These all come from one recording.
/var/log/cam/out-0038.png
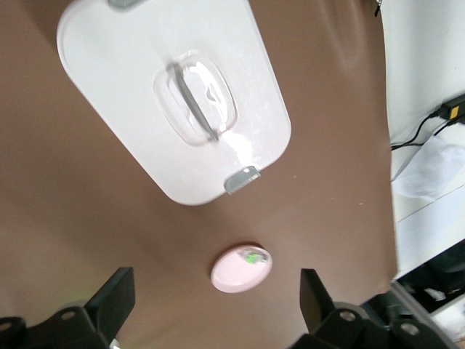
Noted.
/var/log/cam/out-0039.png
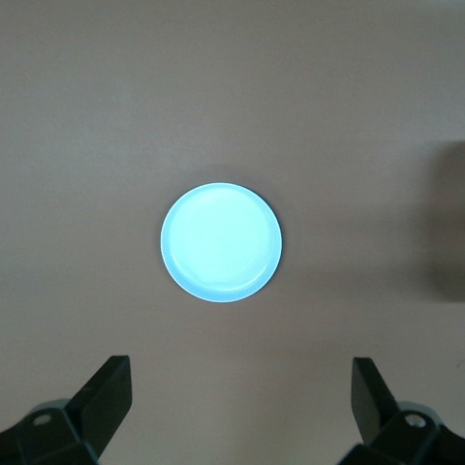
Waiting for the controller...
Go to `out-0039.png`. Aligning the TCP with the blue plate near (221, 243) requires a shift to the left.
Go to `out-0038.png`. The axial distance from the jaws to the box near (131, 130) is 0.232 meters.
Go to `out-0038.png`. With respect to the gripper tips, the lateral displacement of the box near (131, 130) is 0.132 meters left.
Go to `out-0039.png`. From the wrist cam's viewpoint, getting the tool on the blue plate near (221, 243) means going up.
